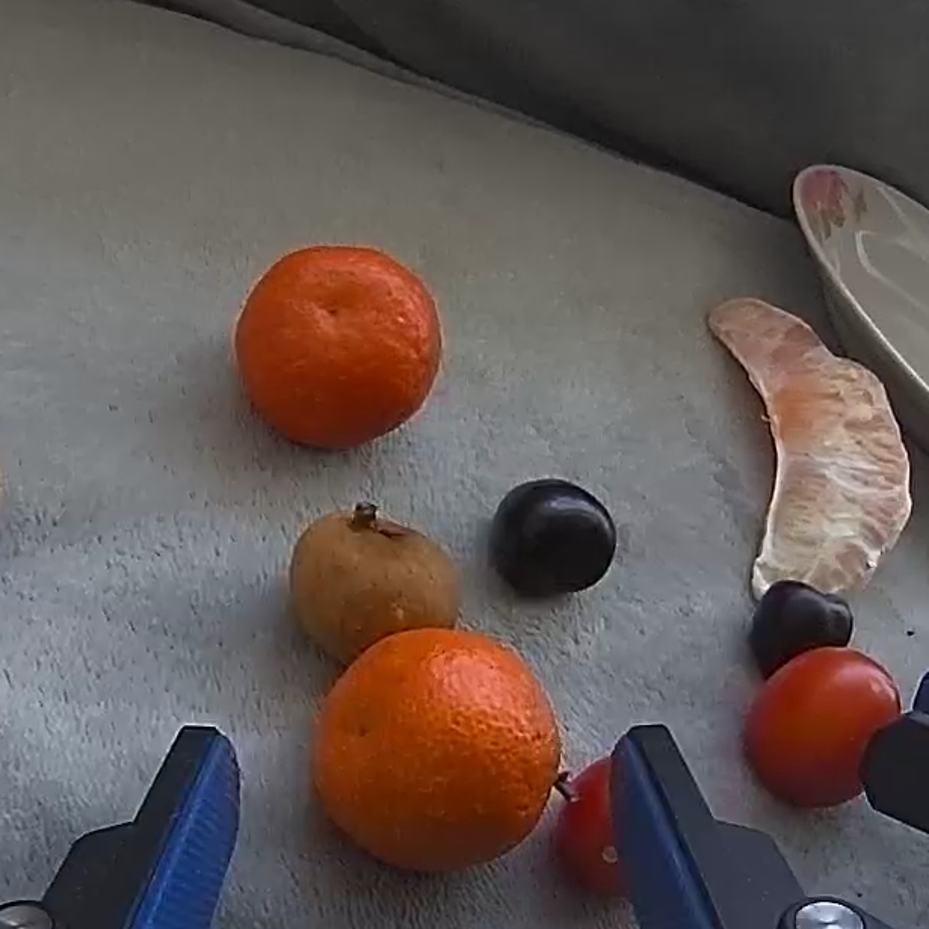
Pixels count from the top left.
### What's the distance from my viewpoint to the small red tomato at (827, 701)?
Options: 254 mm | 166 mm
166 mm

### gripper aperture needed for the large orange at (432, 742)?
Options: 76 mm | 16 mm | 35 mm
35 mm

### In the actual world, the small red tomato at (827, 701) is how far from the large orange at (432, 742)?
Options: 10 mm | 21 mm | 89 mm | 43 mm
89 mm

